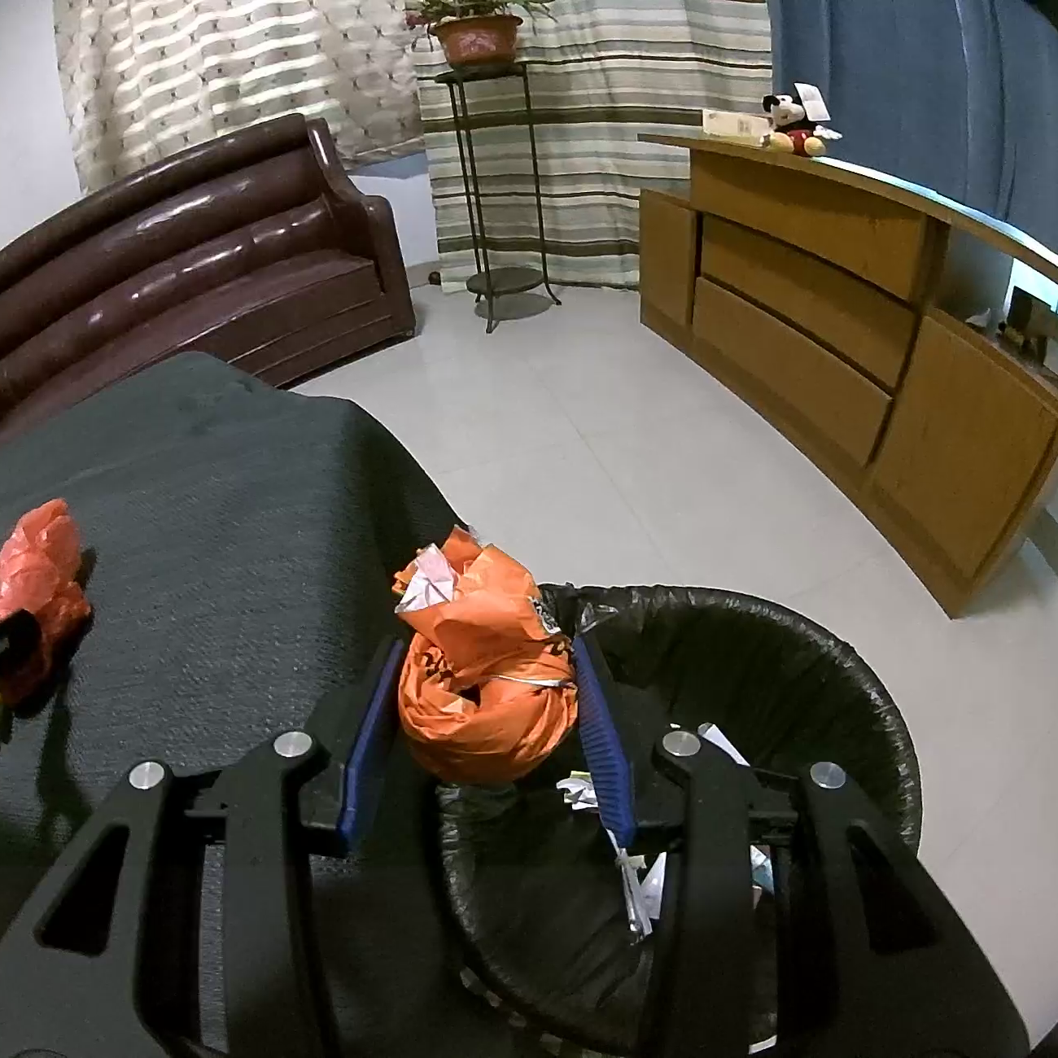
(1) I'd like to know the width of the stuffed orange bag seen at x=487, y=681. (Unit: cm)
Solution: 3.6 cm
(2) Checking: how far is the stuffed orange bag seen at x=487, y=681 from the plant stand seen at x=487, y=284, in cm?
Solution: 169.4 cm
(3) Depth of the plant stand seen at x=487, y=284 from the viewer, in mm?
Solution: 1565 mm
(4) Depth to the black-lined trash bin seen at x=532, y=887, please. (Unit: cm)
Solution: 19.0 cm
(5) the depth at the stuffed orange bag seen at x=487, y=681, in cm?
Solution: 10.2 cm
